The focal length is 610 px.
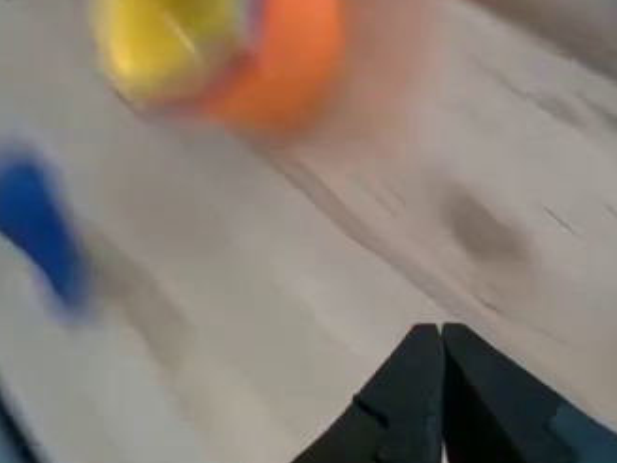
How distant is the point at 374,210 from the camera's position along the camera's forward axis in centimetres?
23.8

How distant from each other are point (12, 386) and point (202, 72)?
263 mm

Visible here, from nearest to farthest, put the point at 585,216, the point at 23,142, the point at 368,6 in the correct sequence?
1. the point at 585,216
2. the point at 368,6
3. the point at 23,142

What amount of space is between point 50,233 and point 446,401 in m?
0.33

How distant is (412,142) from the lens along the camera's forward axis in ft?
0.76

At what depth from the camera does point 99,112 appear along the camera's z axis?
1.151ft

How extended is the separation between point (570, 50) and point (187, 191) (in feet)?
0.61

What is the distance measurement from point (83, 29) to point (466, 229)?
262mm

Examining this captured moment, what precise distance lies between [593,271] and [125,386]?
0.24 meters

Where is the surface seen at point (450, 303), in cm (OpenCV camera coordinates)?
(5.1, 2.6, 21.5)

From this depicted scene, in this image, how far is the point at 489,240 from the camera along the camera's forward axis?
8.18 inches

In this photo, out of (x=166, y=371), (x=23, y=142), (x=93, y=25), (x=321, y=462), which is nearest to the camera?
(x=321, y=462)

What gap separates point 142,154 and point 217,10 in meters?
0.13

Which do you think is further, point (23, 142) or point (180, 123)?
point (23, 142)

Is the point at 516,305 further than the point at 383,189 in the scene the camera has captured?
No

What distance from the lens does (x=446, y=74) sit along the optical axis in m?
0.22

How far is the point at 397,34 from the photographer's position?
0.24 m

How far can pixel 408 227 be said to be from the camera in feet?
0.75

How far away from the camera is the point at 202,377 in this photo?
28.8cm

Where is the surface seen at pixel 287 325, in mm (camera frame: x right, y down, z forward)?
(-8, 40, 260)

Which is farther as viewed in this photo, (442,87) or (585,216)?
(442,87)

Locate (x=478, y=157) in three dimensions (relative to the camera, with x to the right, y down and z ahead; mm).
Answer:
(61, -26, 213)

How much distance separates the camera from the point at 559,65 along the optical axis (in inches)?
7.78
